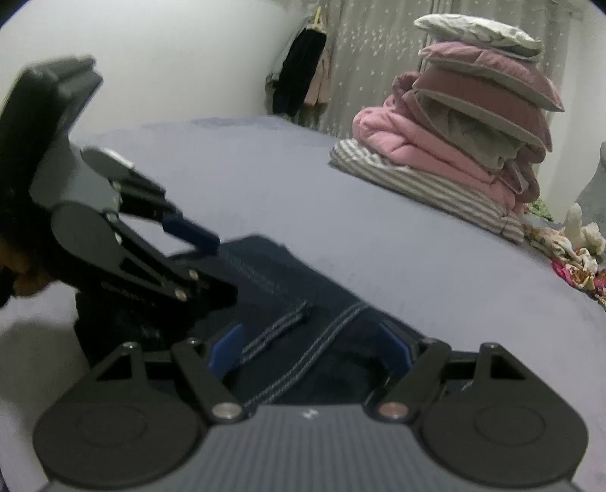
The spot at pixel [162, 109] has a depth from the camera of 159.1 centimetres.
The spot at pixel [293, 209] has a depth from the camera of 49.1 centimetres.
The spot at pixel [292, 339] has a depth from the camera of 17.8 centimetres.
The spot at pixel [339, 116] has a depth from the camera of 238.5 centimetres.
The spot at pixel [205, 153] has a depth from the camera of 71.8 centimetres.
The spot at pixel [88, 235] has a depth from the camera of 10.7 centimetres.
